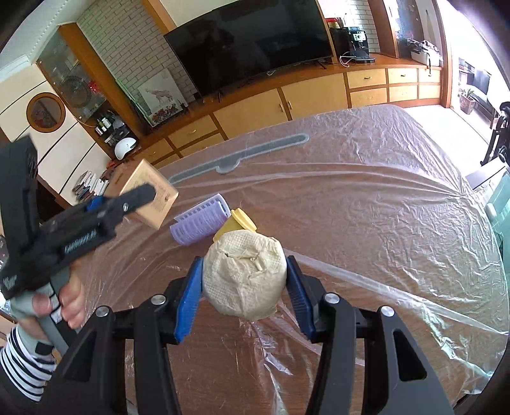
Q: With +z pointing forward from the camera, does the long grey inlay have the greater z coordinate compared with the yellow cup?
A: yes
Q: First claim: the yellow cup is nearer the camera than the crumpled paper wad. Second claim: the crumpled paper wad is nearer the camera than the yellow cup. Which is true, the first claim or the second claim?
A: the second claim
